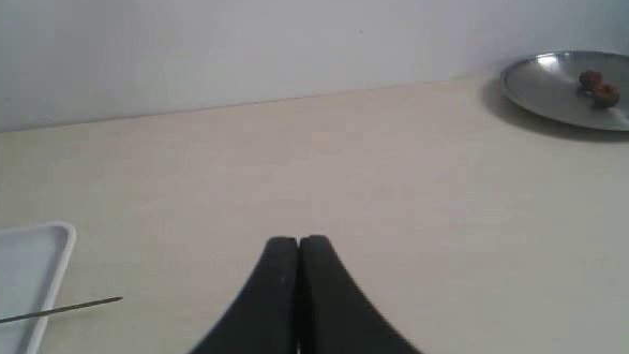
What is the Euclidean distance from the gripper fingertips to the white tray near (21, 262)? Tell me briefly.
0.414m, roughly.

need to line up on the metal skewer near (109, 299), how much each way
Tell me briefly.
Move the gripper 0.139m to the left and 0.190m down.

What distance is the metal skewer near (109, 299) from the camera at? Tell me briefly.
I'd say 0.406m.

